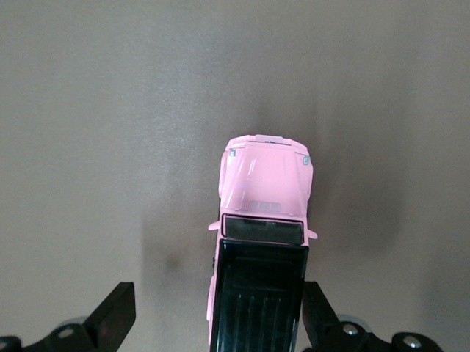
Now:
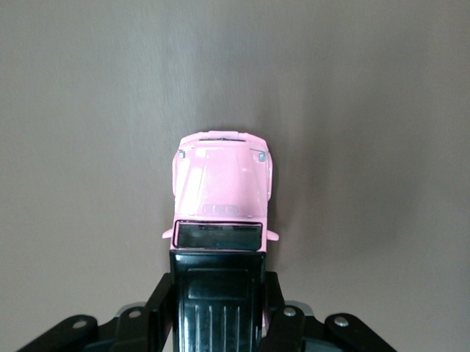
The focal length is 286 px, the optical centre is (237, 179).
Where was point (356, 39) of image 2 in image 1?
[343, 267]
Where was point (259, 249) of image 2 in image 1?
moved
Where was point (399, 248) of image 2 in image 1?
out of view
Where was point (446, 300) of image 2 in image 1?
out of view
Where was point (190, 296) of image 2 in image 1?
moved
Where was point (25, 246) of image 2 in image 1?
out of view
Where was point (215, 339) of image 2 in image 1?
moved
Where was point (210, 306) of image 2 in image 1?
moved
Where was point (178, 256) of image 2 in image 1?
moved
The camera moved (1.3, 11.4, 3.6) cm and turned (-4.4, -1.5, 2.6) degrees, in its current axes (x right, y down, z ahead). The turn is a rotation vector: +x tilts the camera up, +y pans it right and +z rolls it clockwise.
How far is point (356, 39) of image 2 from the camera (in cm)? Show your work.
In image 1: (343, 267)
Lens distortion: small
With the camera's turn undone = (343, 267) rotated by (4.4, 1.5, -2.6) degrees = (353, 239)
Parallax in y = 239 - 39 = 200 px
Pixels from centre = 239 - 179 = 60 px
Depth = (focal length * move down - pixels from centre * move ahead) / parallax = (286 * 11.4 - 60 * 3.6) / 200 = (3260.4 - 216) / 200 = 3044.4 / 200 = 15.2 cm
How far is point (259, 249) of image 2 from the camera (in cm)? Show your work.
In image 1: it moved, so can't triangulate
Estimated depth: about 12.6 cm
